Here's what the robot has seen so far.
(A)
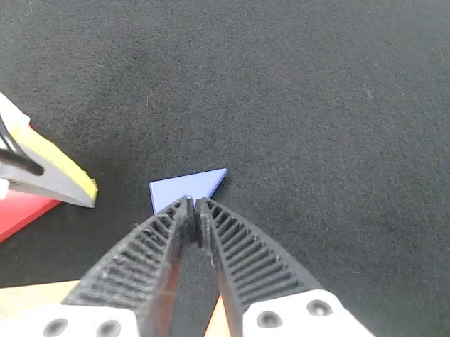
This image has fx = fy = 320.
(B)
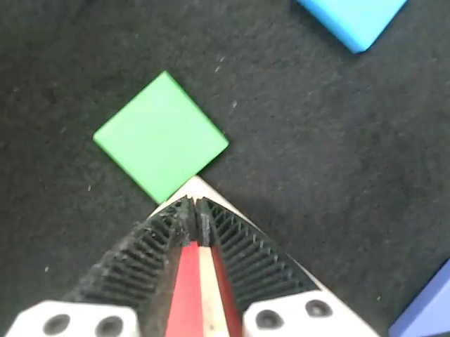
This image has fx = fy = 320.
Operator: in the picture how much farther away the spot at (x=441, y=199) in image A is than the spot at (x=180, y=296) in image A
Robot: 35 millimetres
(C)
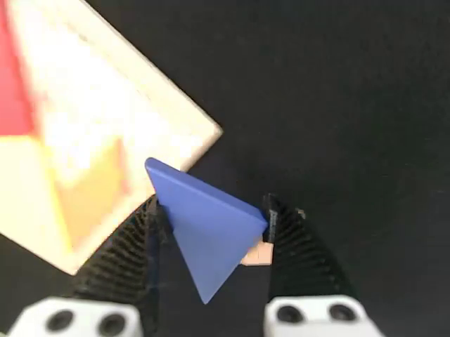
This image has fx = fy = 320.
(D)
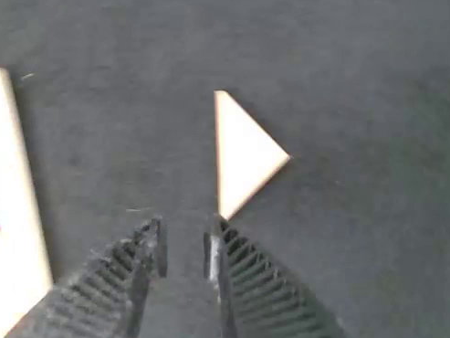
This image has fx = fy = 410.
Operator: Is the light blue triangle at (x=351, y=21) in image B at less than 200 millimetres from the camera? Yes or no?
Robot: yes
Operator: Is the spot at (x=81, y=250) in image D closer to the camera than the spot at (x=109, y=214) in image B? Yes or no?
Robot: no
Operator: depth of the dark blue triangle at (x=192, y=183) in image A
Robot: 193 millimetres
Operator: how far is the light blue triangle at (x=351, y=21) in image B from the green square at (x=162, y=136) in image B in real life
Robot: 85 millimetres
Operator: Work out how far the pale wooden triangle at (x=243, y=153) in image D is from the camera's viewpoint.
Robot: 158 millimetres
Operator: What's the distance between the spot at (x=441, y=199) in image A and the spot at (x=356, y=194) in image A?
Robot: 55 millimetres
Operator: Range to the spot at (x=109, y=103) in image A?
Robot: 220 millimetres
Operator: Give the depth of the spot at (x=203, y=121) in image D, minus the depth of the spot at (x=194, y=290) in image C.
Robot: -49 millimetres
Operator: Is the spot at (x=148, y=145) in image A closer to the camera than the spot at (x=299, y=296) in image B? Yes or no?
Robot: no
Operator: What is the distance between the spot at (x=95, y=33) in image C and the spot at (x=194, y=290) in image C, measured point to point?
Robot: 158 millimetres
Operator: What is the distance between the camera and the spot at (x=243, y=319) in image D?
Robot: 88 millimetres
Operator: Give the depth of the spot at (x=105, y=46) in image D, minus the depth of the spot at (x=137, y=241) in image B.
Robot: 48 millimetres
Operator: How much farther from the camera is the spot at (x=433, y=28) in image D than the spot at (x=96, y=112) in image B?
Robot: 43 millimetres
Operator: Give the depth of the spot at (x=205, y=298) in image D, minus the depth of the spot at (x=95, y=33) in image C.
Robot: 26 millimetres
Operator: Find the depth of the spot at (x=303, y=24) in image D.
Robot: 157 millimetres
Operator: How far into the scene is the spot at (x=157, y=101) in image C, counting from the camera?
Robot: 159 millimetres
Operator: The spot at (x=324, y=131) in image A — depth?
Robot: 225 millimetres
